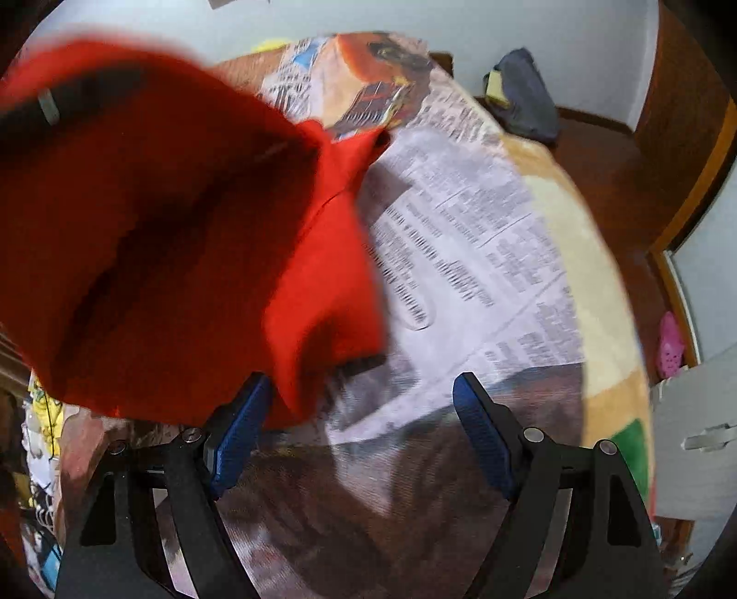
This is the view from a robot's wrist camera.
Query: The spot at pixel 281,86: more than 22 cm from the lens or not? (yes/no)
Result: yes
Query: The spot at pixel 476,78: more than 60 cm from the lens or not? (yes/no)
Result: yes
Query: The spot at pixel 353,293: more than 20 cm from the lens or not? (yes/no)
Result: no
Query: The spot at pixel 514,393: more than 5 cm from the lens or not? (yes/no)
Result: yes
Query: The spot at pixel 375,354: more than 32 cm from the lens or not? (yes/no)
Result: no
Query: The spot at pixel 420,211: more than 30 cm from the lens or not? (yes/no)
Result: no
